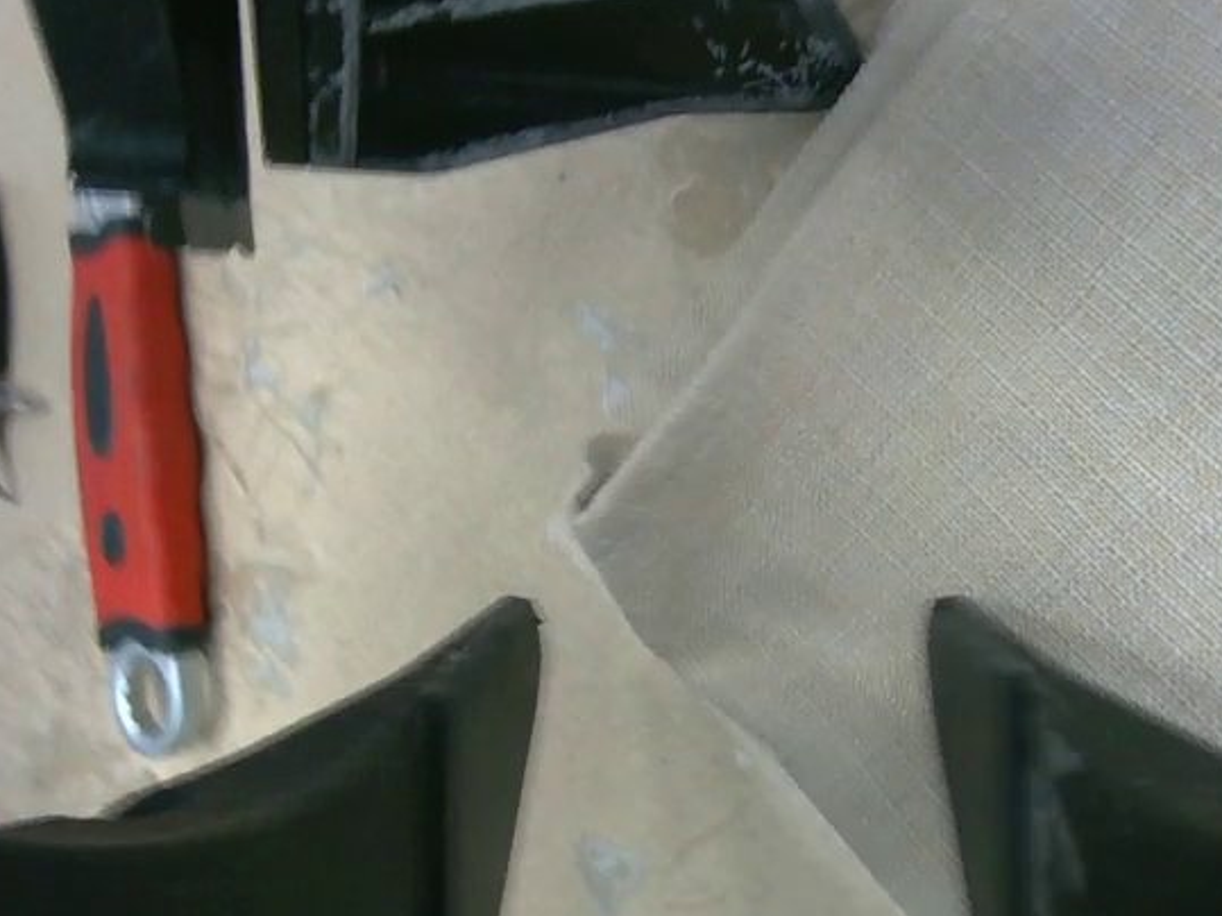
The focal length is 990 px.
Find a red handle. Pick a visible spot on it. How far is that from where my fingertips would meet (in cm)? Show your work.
Where the fingertips would meet: pixel (733, 616), depth ~ 15.0 cm
Red handle: pixel (141, 475), depth ~ 23.9 cm
Ahead = object depth - fingertip depth = 23.9 - 15.0 = 8.9 cm
Right of the fingertips ~ -14.6 cm
Down from the fingertips ~ -2.5 cm
Distance = sqrt(ahead**2 + right**2 + down**2) = sqrt(8.9**2 + (-14.6)**2 + (-2.5)**2) = 17.3 cm
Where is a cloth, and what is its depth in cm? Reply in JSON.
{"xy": [1195, 368], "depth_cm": 13.5}
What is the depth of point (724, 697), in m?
0.176
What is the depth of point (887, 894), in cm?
16.3
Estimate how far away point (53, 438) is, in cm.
28.3
